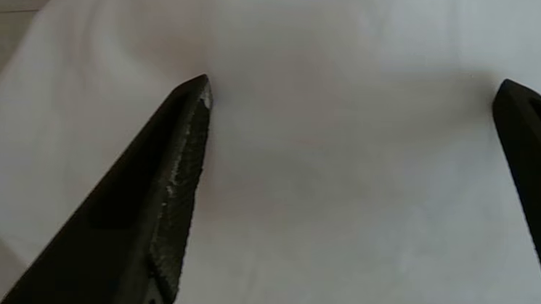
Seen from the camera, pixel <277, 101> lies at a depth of 13 cm.
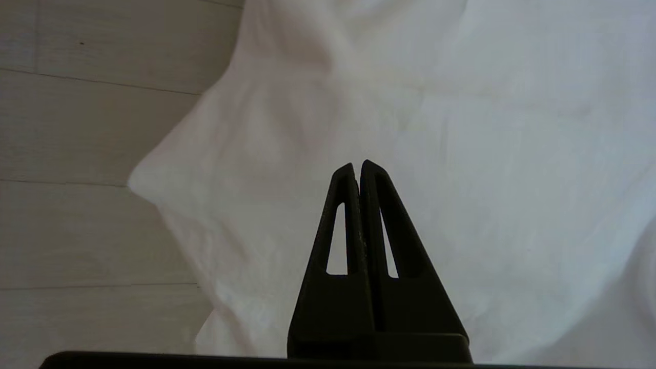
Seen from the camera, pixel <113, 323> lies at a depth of 66 cm.
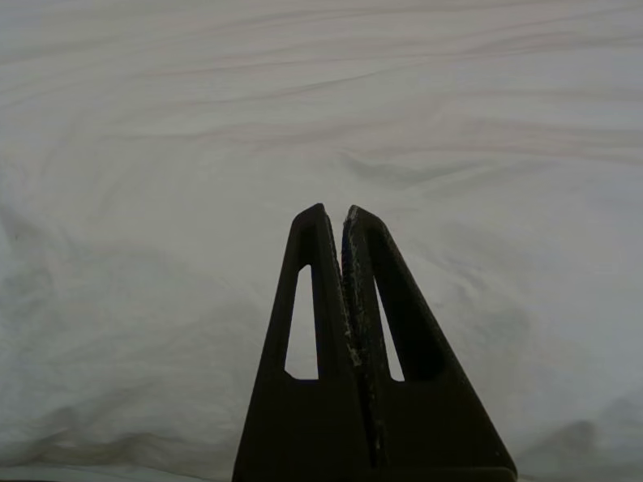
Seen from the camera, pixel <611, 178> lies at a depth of 35 cm.
